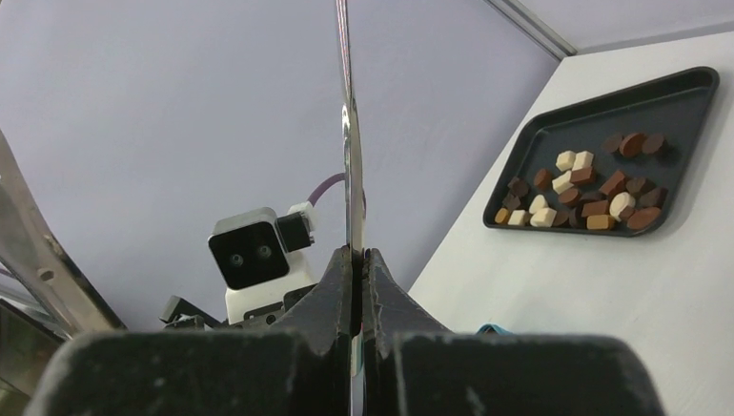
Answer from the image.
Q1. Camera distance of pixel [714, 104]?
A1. Approximately 49.7 centimetres.

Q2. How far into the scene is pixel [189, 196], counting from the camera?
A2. Approximately 82.5 centimetres.

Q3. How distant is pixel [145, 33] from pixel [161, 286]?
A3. Approximately 49.7 centimetres.

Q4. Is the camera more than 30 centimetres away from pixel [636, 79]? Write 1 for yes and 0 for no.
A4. 1

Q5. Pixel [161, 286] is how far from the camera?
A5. Approximately 86.1 centimetres.

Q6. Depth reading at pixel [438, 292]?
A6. Approximately 81.7 centimetres.

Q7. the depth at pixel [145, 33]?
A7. Approximately 73.9 centimetres.

